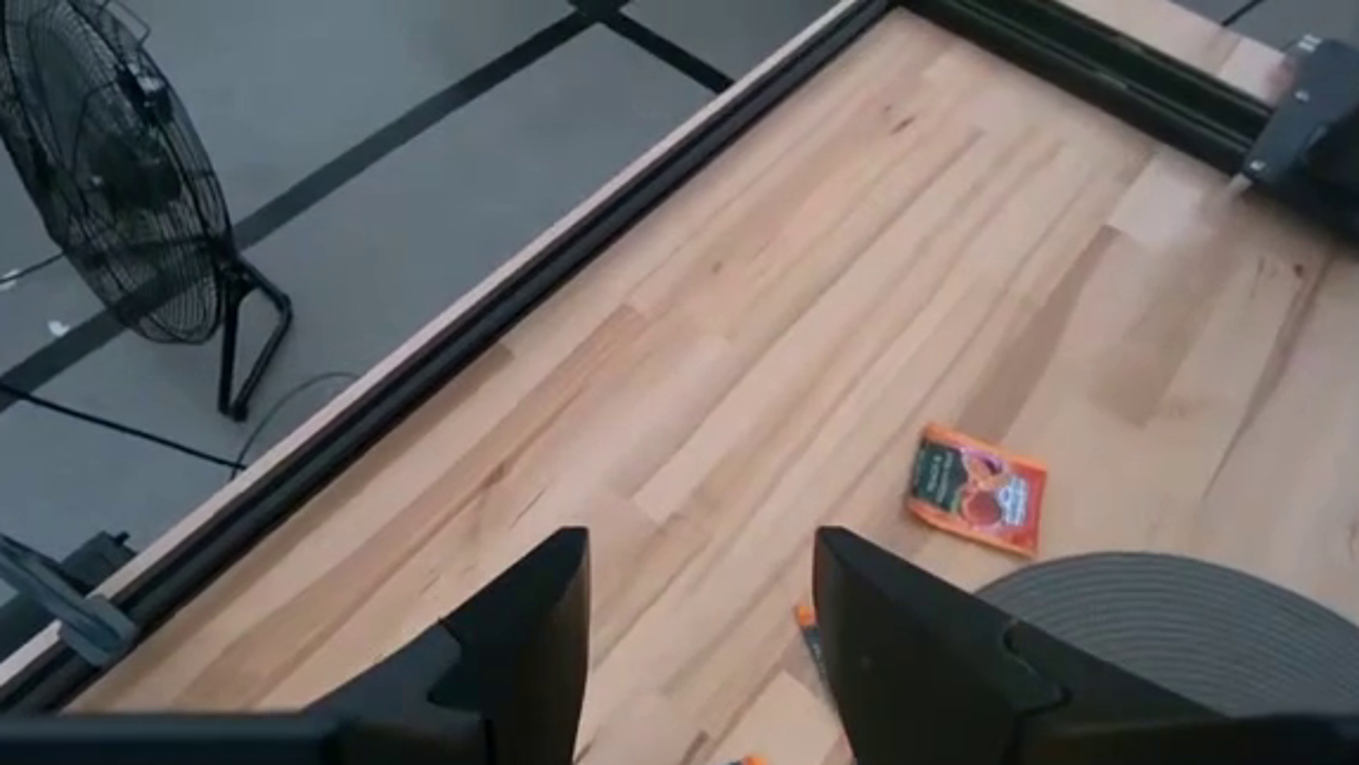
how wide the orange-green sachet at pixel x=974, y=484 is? 74 mm
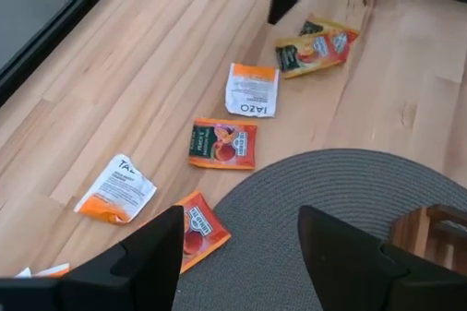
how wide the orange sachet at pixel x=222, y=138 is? 73 mm
